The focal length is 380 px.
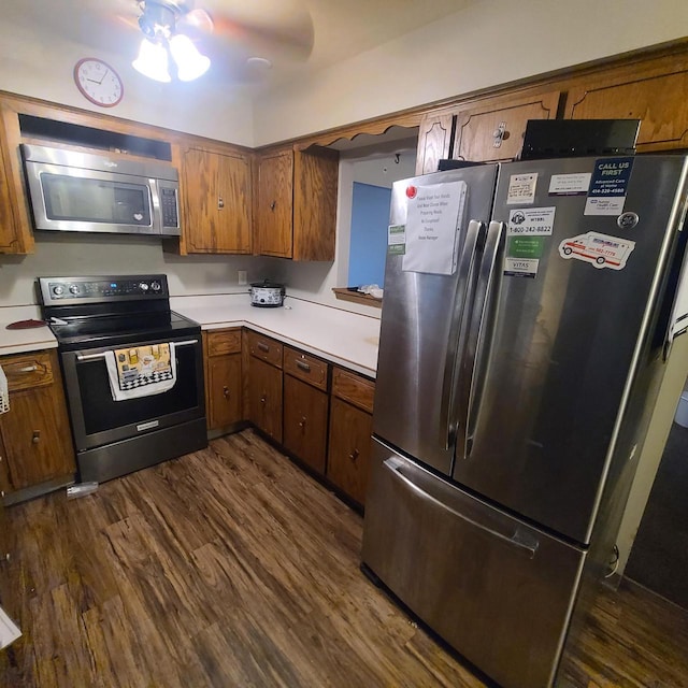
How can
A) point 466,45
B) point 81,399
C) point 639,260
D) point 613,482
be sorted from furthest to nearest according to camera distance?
point 81,399 > point 466,45 > point 613,482 > point 639,260

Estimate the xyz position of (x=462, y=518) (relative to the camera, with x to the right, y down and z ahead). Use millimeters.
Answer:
(398, 585, 1261)

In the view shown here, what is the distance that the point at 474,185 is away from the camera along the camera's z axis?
1.11 m

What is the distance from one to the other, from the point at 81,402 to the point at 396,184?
2.02 m

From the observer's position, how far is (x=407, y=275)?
1318 millimetres

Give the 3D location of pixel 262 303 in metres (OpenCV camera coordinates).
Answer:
(-0.68, -0.34, 3.13)

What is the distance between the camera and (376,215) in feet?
11.3

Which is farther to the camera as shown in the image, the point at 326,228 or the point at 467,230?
the point at 326,228

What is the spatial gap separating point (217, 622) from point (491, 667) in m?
1.03

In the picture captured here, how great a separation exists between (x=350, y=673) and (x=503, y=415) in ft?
3.60

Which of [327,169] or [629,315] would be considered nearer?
[629,315]

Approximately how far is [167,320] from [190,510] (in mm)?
1230

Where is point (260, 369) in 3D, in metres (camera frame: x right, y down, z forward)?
(-0.58, 0.18, 2.63)

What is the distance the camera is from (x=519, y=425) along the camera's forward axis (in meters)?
1.09

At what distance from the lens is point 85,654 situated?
1.37m

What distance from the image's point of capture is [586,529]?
1.03 meters

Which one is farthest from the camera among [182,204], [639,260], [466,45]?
[182,204]

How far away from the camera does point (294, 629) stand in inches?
58.9

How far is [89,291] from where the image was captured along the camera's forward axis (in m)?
2.41

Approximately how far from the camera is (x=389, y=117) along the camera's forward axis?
1917 millimetres

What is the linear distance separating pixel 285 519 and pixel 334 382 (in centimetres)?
80

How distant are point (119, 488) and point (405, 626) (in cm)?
176
